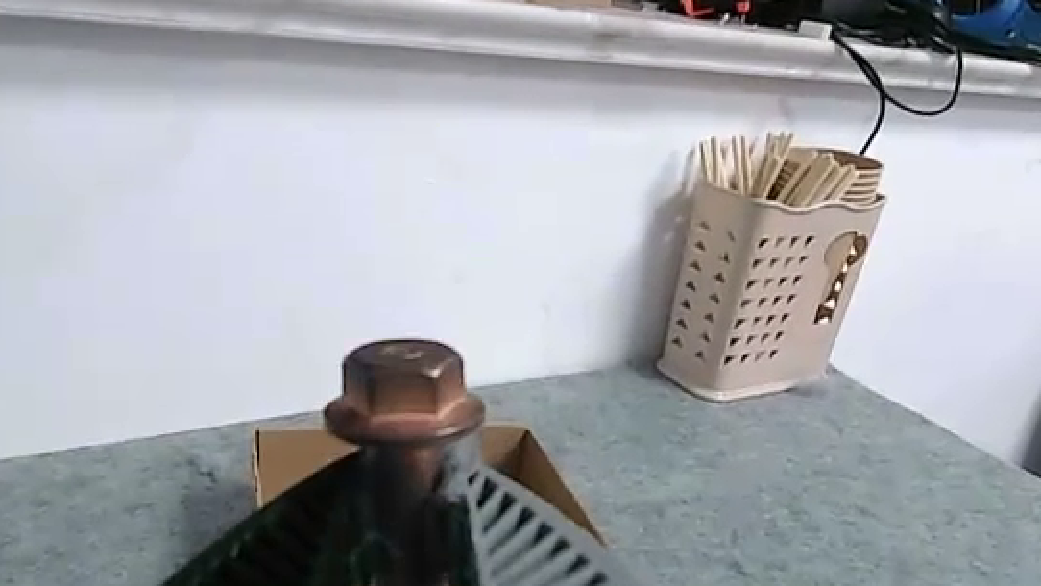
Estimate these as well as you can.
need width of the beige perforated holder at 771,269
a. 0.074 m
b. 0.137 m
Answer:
b.
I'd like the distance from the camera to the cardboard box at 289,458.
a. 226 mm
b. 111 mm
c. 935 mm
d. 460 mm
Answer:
d.
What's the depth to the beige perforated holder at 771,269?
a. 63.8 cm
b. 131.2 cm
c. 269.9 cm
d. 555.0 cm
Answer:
a.
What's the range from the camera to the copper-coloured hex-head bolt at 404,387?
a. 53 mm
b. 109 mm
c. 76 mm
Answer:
b.
